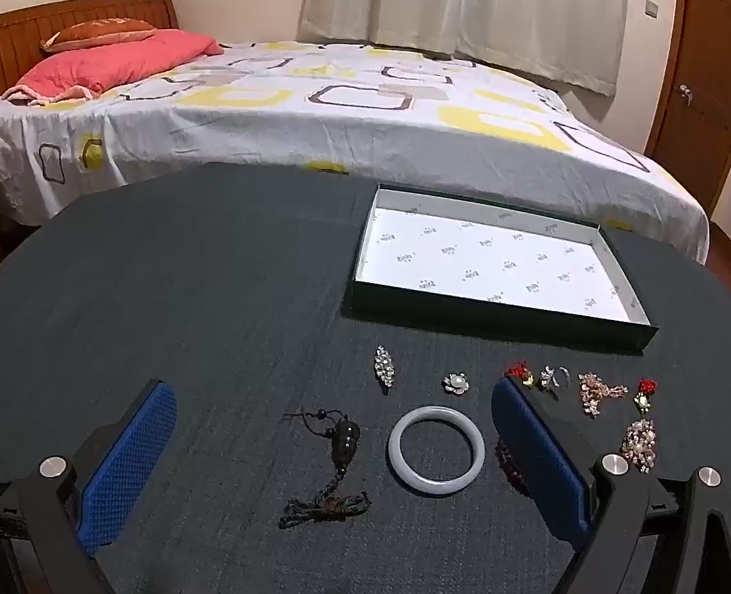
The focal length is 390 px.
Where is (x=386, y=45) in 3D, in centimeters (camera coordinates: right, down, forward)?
(12.8, -126.4, 168.3)

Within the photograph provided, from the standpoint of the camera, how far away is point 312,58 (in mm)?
1286

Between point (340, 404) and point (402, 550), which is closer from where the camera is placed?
point (402, 550)

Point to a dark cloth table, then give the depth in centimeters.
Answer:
(201, 293), 36.5 centimeters

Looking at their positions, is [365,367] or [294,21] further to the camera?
[294,21]

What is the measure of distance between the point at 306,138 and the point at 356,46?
138.2 centimetres

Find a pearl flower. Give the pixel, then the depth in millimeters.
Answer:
(457,383), 307 millimeters

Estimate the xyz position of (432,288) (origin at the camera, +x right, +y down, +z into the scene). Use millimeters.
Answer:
(69, -8, 399)

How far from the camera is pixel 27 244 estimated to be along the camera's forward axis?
392 mm

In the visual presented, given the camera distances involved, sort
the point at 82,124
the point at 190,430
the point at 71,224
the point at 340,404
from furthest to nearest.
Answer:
the point at 82,124 → the point at 71,224 → the point at 340,404 → the point at 190,430

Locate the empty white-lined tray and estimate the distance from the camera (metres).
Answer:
(495, 315), 0.345 metres

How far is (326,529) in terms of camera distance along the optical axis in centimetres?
21.3

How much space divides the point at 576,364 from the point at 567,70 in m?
1.916

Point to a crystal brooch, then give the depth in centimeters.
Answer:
(386, 368), 31.0 centimeters

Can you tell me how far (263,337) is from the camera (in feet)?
1.084

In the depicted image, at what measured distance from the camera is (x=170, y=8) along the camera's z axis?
5.247 feet

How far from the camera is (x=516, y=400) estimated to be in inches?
3.99

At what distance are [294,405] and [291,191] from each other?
0.370m

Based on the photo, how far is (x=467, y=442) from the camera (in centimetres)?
27.1

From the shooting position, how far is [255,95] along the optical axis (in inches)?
29.84

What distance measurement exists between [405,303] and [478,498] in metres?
0.180

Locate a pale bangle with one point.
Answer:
(435, 449)
